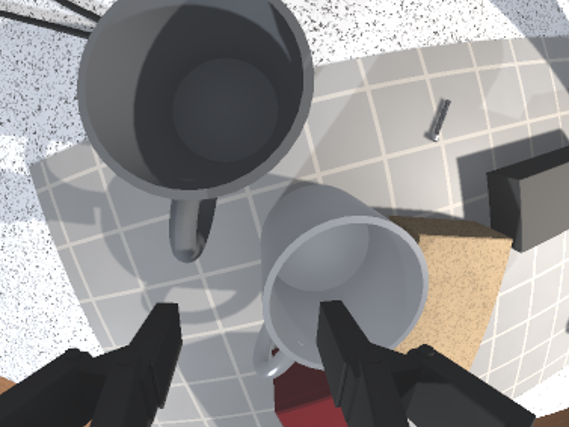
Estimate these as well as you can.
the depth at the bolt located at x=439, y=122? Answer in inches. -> Roughly 8.0 in from the viewpoint.
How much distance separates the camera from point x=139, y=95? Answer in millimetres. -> Its depth is about 129 mm.
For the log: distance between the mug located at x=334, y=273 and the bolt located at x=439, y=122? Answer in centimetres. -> Straight line: 12.5 cm.
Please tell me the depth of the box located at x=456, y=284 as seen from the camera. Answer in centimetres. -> About 18.4 cm from the camera.
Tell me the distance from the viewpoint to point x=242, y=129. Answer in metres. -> Looks like 0.195 m.
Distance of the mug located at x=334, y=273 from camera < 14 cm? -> no
